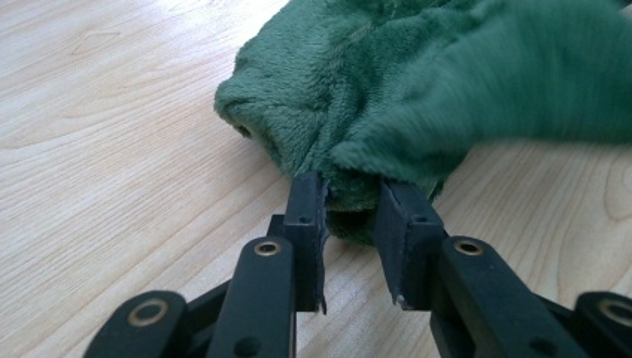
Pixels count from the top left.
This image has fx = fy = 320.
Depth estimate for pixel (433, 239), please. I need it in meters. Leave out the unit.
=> 0.074
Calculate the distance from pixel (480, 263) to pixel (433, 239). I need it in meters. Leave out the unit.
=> 0.012
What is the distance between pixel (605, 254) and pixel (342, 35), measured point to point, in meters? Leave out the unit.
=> 0.137
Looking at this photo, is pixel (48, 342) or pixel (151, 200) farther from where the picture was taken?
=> pixel (151, 200)
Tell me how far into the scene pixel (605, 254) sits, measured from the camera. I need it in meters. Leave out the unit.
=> 0.131
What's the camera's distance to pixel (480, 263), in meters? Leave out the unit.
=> 0.064
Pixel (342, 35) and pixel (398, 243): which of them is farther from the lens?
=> pixel (342, 35)
